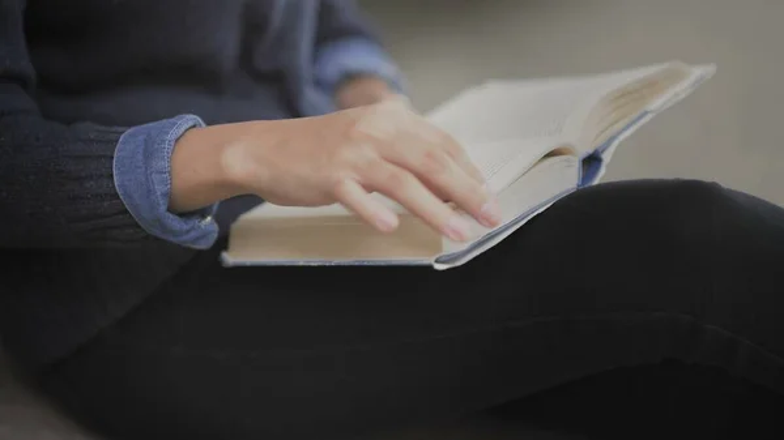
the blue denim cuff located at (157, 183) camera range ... 74.6 centimetres
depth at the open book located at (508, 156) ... 77.4 centimetres
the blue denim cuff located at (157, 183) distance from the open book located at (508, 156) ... 20.0 centimetres
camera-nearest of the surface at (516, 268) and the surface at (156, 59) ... The surface at (516, 268)
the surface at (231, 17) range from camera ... 93.3 centimetres
